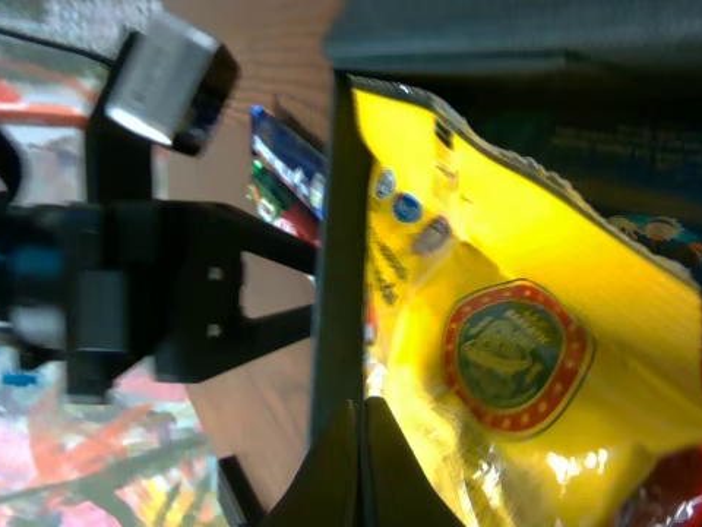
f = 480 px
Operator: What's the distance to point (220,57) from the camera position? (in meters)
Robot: Seen from the camera, point (220,57) lies at a depth of 0.167 meters.
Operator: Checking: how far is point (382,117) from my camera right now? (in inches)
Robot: Point (382,117) appears at a camera distance of 5.3 inches.
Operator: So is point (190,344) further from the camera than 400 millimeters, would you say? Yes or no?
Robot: no
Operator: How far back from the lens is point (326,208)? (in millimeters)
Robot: Seen from the camera, point (326,208) lies at a depth of 148 millimeters.
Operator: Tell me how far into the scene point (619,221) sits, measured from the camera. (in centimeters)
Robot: Measured from the camera, point (619,221) is 10.8 centimeters away.
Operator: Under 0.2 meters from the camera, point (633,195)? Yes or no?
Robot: yes
